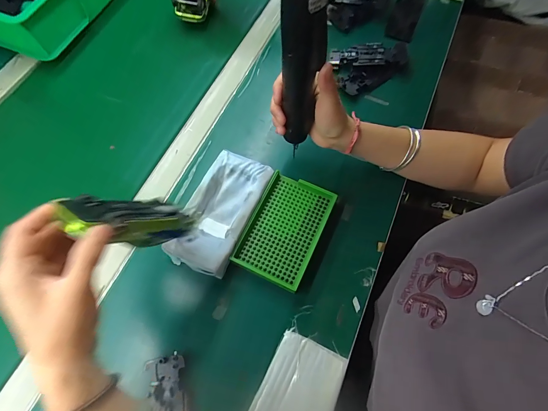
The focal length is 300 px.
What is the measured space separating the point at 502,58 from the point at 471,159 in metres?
0.520

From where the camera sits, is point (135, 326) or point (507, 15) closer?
point (135, 326)

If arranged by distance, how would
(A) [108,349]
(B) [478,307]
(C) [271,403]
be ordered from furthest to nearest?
(A) [108,349] → (C) [271,403] → (B) [478,307]

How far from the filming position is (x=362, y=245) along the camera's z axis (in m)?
0.391

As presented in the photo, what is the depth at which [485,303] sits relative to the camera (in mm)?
224

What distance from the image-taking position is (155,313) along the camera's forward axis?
0.467 metres

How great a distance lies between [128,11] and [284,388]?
62.0 centimetres

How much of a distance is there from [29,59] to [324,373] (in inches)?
26.94

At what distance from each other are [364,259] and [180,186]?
273 mm

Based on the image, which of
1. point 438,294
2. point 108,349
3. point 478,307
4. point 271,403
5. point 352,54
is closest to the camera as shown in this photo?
point 478,307

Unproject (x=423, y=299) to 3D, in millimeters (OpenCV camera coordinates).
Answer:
(132, 83, 262)

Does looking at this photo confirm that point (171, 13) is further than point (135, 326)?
Yes

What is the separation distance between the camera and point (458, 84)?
63.0 centimetres

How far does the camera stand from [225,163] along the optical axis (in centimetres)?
41.0

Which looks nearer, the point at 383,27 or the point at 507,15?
the point at 383,27

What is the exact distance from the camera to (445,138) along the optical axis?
0.397 meters

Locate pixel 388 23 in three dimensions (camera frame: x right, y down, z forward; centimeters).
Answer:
(20.0, -31.8, 51.8)

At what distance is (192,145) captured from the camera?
1.487ft

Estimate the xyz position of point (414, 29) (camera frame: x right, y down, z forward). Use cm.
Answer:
(24.9, -31.1, 52.6)

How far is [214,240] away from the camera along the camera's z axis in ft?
1.219

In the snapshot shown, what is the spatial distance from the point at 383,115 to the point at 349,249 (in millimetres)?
261

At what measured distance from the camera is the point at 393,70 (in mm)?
488

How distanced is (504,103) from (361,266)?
0.541 meters
